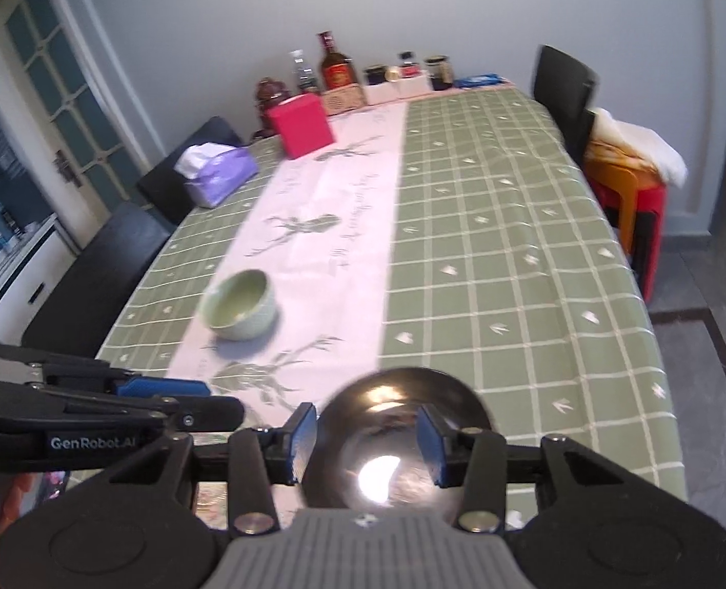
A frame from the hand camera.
**How far off is point (429,44) from whoever took this picture?**
37.4 inches.

**Could you estimate how far point (470,371) is from the camera?**
Roughly 13.7 inches.

**Please tell me the depth of point (497,44) as seen from the camera.**
Approximately 35.9 inches.

**I wonder if point (106,190) is further away from the camera than point (426,56).**
Yes.

**From the camera, how far is point (253,493)?**
The camera is 2.5 inches from point (253,493).

**At what distance from the camera does point (497,156) appear?**
Depth: 24.3 inches.

**How far would I have to move to get from point (253,493) to point (426,56) in a straight line?**
Just about 47.3 inches.

**Based on this photo, what's the distance between point (429,44) and point (497,44)?**
About 7.9 inches apart.

